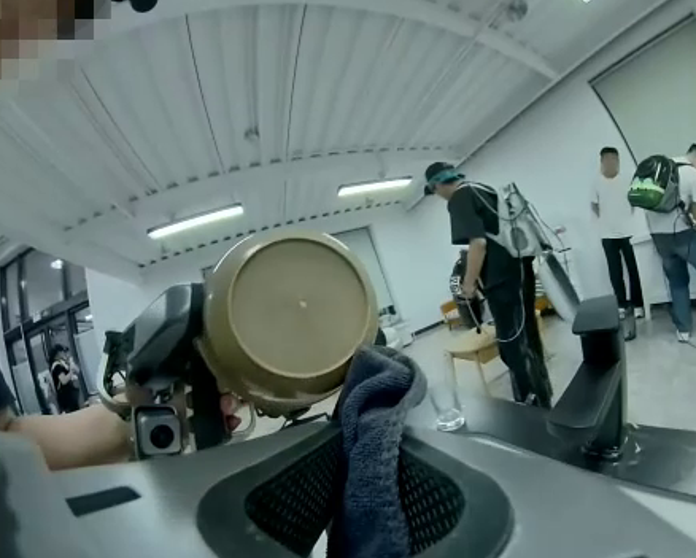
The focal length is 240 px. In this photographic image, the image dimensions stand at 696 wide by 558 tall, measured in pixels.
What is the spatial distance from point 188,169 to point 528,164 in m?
4.003

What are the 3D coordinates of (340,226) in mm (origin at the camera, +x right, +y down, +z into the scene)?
(-143, -1033, 4691)

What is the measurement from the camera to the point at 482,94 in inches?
88.57

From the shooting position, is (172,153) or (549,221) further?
(549,221)

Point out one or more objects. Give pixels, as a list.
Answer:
- dark blue cloth (374, 441)

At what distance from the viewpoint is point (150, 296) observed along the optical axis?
3635 millimetres

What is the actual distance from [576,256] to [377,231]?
3.452 meters

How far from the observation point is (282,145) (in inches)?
94.60

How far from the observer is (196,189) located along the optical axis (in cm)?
236.8

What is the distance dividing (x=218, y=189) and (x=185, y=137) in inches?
28.81

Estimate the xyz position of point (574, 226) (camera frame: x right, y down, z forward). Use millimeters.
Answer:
(2662, -691, 2170)

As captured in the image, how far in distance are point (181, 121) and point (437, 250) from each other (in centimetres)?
433.5

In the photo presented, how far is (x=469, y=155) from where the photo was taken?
3.239 meters

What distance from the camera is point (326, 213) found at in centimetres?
464.3

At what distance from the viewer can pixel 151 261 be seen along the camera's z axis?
3.602m

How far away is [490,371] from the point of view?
6.479 feet

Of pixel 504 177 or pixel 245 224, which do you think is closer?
pixel 504 177

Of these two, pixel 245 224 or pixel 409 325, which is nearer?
pixel 245 224
